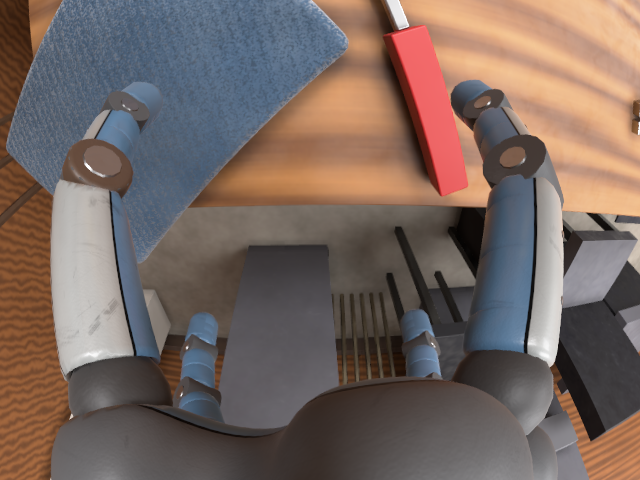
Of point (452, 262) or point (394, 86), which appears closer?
point (394, 86)

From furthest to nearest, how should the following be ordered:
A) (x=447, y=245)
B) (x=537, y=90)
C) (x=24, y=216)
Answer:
(x=447, y=245) > (x=24, y=216) > (x=537, y=90)

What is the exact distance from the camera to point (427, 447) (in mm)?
25

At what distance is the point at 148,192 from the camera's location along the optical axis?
243 millimetres

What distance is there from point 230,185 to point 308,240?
3.569 ft

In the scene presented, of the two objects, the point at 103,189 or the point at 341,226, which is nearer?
the point at 103,189

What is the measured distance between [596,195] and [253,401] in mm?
884

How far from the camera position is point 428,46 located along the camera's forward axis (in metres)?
0.178

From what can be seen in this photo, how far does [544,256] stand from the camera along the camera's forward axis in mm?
55

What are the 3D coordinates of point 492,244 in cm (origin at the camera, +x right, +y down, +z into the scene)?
(4.1, 0.1, 6.6)

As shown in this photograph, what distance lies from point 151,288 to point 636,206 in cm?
188.0

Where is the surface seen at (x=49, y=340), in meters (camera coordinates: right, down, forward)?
(-1.118, 0.415, 0.887)

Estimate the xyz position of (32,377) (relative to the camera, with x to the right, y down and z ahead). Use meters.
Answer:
(-1.112, 0.532, 0.742)

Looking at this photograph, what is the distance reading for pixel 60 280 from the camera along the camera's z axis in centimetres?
4.9

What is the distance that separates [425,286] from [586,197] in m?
0.767

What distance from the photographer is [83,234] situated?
55mm

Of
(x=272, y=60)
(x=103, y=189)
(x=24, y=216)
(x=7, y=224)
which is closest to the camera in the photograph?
(x=103, y=189)

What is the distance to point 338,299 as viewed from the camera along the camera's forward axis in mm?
1580

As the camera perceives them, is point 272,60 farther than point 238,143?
No

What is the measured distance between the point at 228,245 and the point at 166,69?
3.995ft

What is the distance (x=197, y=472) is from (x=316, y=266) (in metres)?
1.213

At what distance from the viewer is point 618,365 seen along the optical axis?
0.665 m

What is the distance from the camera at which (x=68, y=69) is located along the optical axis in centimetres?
16.9
